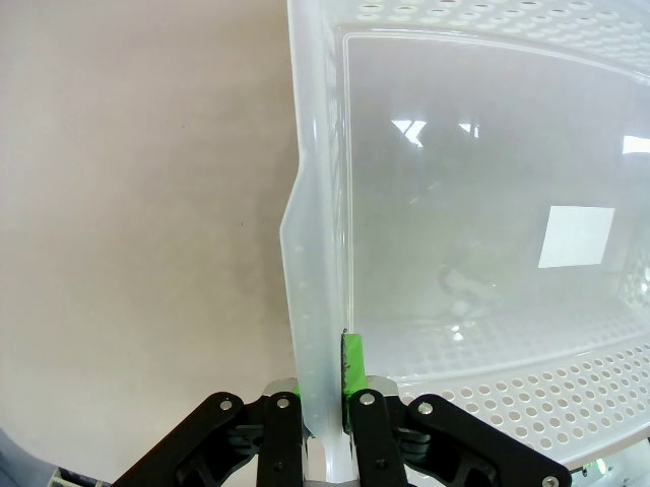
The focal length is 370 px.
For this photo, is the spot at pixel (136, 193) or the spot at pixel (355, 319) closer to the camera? The spot at pixel (136, 193)
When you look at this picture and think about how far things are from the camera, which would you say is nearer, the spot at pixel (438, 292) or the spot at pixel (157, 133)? The spot at pixel (157, 133)
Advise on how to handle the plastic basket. Grip the rim firmly and keep it level.
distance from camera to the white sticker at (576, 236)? 182 mm
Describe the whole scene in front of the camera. A translucent white plastic basket with rows of holes along its sides takes up the right of the view, with a white rectangle visible inside it. A black gripper with green on its fingertips is at the basket's left edge. The surface to the left is plain beige.
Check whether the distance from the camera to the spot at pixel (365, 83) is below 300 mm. Yes
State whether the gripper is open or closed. The gripper is nearly closed, with its fingers on either side of the basket's rim.
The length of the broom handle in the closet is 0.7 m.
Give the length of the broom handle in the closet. 0.7 m
